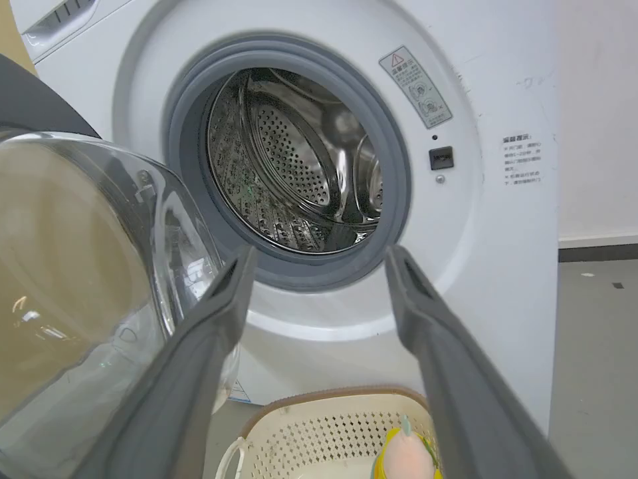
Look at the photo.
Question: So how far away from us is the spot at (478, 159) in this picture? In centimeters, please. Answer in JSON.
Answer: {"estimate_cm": 31.1}

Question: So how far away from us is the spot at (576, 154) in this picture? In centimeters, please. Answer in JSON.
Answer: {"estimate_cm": 69.8}

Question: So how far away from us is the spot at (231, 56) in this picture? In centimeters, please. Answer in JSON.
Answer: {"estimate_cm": 34.4}

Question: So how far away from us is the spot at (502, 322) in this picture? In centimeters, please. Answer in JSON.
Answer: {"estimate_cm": 38.1}

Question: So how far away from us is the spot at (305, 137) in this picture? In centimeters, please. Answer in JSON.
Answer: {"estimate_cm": 75.9}

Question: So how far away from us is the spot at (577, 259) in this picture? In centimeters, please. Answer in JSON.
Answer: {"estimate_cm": 80.3}

